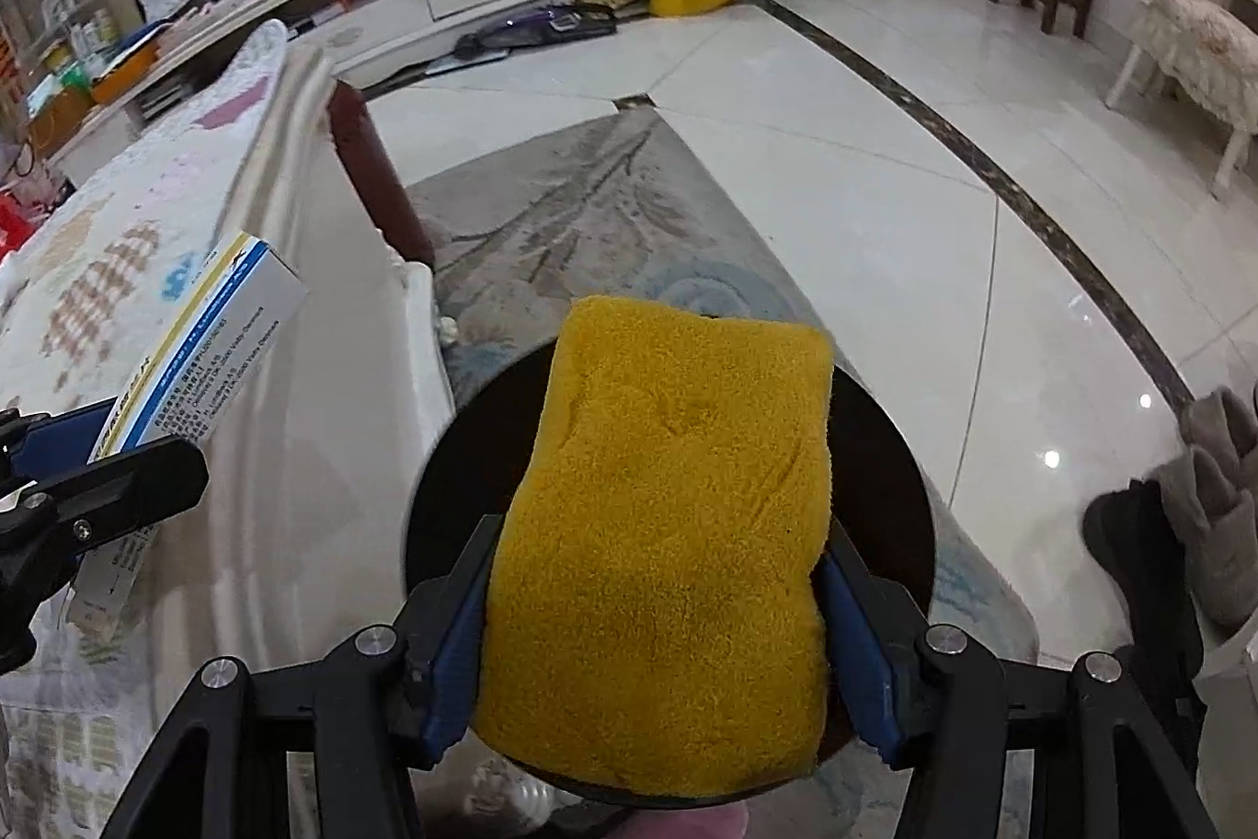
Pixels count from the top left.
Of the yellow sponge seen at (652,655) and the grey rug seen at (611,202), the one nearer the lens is the yellow sponge.
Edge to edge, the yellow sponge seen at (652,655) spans 5.7 centimetres.
